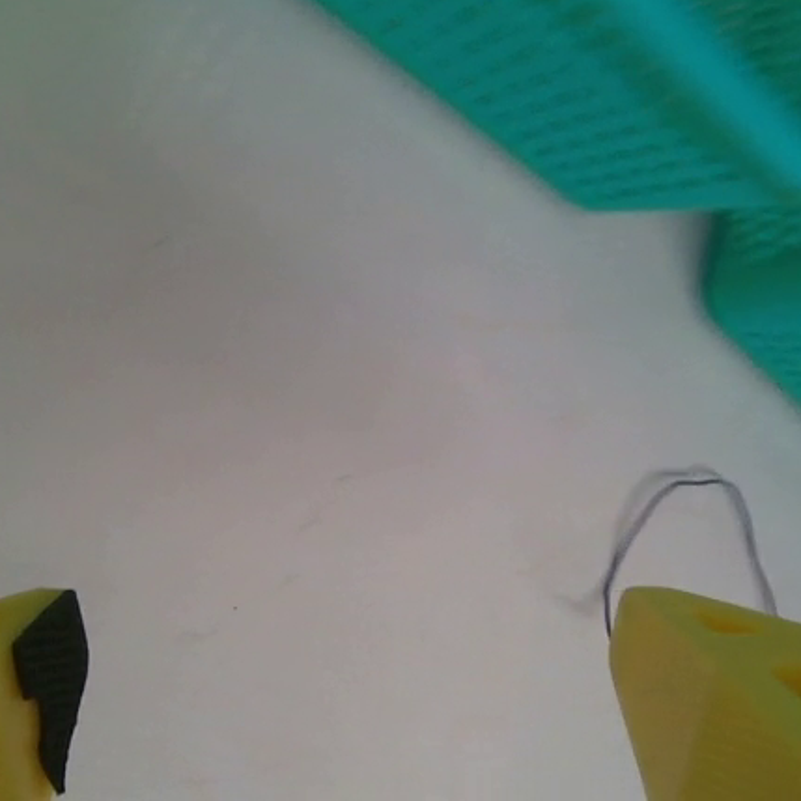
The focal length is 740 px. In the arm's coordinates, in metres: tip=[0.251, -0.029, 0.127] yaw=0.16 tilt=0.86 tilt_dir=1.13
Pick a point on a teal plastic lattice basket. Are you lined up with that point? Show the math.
Teal plastic lattice basket: at (581, 30)
Where the gripper would land if lowered vertically: (108, 575)
Error right in the image ≈ 0.093 m
Error up in the image ≈ 0.139 m
Image right, in the arm's axes = (cos(yaw), sin(yaw)) = (cos(0.16), sin(0.16)) = (0.987, 0.159)
Image up, in the arm's axes = (-sin(yaw), cos(yaw)) = (-0.159, 0.987)
Move = error right × image right + error up × image up = 0.093 × (0.987, 0.159) + 0.139 × (-0.159, 0.987) = (0.070, 0.152) m
New position = tip + move = (0.251, -0.029) + (0.070, 0.152) = (0.321, 0.123) m
Length of the move = √(0.070² + 0.152²) = 0.167 m
Lined up (within 0.02 m)? 0.167 ≥ 0.02, so no
